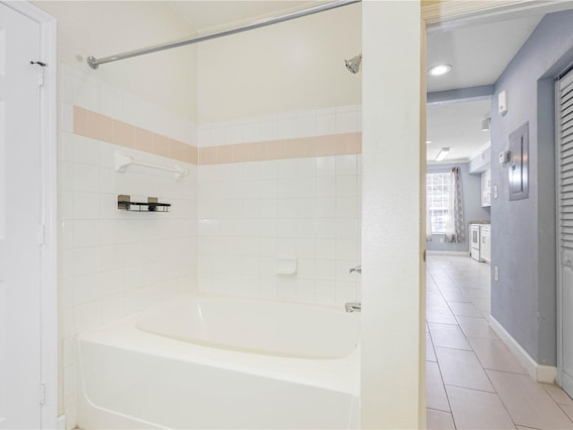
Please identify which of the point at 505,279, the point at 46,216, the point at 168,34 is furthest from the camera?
the point at 505,279

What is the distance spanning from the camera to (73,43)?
1668 millimetres

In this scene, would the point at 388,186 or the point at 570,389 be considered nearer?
the point at 388,186

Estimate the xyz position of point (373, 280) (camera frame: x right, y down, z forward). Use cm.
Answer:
(30, 22, 104)

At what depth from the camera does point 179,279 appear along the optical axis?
7.86 ft

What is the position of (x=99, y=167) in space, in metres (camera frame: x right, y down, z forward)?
(-1.08, -0.28, 1.80)

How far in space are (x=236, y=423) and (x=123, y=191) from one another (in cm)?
146

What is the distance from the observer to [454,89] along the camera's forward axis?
10.8 feet

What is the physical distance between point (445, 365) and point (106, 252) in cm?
252

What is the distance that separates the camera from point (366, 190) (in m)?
1.05

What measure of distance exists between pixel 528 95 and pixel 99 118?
3.02 m

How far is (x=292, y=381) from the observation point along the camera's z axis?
121 cm

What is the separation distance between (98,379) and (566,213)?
2981mm

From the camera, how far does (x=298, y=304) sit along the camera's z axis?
2.18 m

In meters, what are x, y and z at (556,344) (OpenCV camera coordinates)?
(1.88, 0.90, 2.07)

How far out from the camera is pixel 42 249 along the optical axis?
5.01 feet

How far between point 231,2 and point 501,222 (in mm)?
2988

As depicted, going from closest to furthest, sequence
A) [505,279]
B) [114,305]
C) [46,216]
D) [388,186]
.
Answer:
[388,186]
[46,216]
[114,305]
[505,279]

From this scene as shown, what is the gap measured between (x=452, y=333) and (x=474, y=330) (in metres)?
0.26

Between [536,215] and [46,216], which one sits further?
[536,215]

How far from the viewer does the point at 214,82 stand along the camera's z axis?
8.26 ft

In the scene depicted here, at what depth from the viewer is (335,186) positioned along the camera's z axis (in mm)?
2167
